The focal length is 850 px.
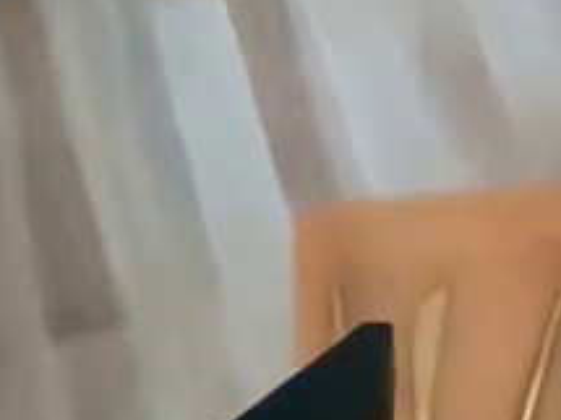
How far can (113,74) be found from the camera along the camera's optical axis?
0.499 metres

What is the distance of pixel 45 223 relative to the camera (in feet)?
1.548

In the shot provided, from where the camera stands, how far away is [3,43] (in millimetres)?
518

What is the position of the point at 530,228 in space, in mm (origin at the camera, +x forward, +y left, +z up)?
(424, -130, -9)

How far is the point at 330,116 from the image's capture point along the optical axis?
18.44 inches

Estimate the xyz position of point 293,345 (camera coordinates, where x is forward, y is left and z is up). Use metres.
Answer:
(0.425, -0.008, -0.067)

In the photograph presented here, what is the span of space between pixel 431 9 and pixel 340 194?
12.6cm

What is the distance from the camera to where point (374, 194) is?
447mm

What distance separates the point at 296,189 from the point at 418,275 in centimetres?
8.1

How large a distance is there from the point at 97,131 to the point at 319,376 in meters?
0.415

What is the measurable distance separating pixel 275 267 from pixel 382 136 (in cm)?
9.1

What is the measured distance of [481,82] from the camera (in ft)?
1.514

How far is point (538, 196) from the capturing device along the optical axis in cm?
42.9

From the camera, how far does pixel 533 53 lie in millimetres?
462

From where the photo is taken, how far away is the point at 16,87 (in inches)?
19.89

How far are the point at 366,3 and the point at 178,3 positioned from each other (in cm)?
10.9

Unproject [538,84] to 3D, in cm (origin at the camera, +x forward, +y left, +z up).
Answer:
(45.5, -14.4, 7.0)

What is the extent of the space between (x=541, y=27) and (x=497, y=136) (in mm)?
75
